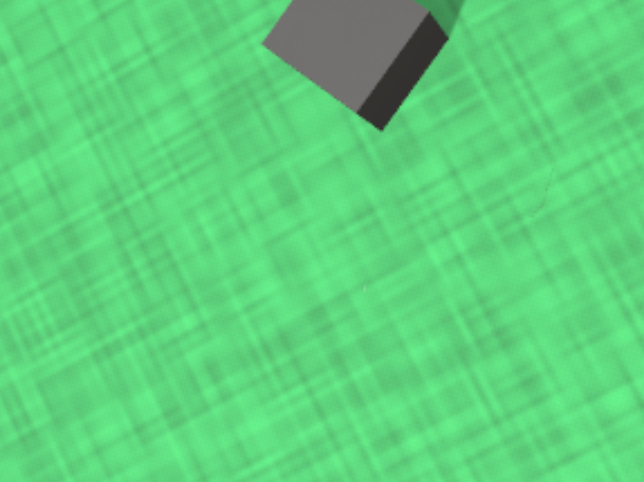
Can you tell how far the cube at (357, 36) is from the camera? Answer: 11.2 inches
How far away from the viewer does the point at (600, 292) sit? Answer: 11.5 inches
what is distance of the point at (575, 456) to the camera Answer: 11.5 inches
